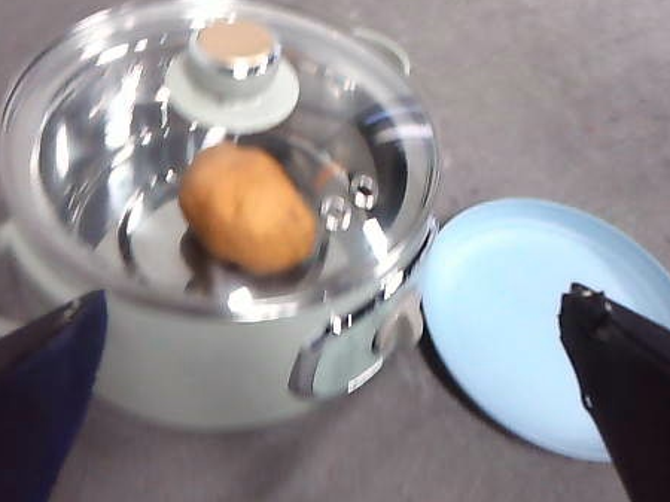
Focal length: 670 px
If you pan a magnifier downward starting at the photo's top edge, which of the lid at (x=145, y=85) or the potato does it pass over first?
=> the lid
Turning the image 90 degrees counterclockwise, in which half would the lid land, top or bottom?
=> bottom
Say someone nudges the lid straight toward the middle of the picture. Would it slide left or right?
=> right
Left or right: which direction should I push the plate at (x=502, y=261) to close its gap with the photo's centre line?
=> left
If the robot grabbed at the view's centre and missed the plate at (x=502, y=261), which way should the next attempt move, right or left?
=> right
